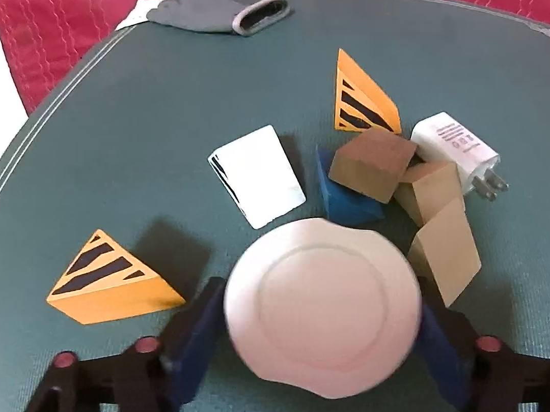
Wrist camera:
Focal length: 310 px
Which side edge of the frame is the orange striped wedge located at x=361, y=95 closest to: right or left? Right.
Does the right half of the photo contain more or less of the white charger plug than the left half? More.
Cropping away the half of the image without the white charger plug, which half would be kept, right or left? Right.
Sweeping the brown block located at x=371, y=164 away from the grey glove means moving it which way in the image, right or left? Right.
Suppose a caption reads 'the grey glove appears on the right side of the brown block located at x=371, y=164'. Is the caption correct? No.
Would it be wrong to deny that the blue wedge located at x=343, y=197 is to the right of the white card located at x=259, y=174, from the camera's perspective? Yes.
